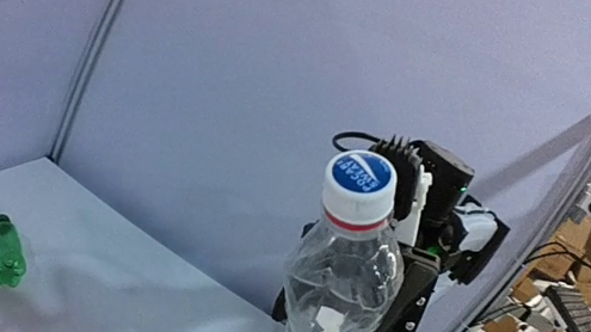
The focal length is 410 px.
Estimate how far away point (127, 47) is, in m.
0.842
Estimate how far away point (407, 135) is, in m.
0.738
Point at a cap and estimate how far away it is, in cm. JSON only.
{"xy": [359, 177], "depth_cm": 15.6}
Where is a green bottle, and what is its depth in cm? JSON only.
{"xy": [7, 266], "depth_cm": 50.5}
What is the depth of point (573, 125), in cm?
64.2
